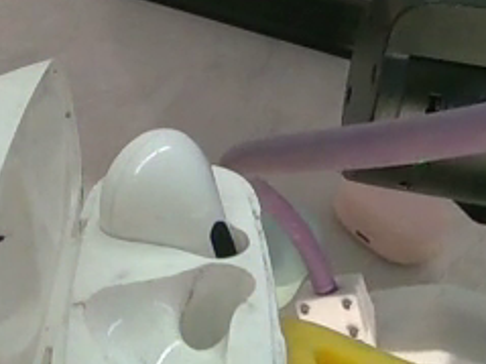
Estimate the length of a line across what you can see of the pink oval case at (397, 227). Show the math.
True size ≈ 5.9 cm
Endpoints: (336, 216), (446, 237)
Size in pixels = √((446 − 336)² + (237 − 216)²) = 112 px
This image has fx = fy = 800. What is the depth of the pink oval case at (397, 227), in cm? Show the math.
Depth = focal length × true size / size in pixels = 800 × 5.9 / 112 = 42.1 cm
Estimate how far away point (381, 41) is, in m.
0.212
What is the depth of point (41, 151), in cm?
7.8
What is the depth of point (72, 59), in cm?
50.4
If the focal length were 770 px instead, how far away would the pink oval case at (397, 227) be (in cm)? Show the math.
Depth = focal length × true size / size in pixels = 770 × 5.9 / 112 = 40.6 cm
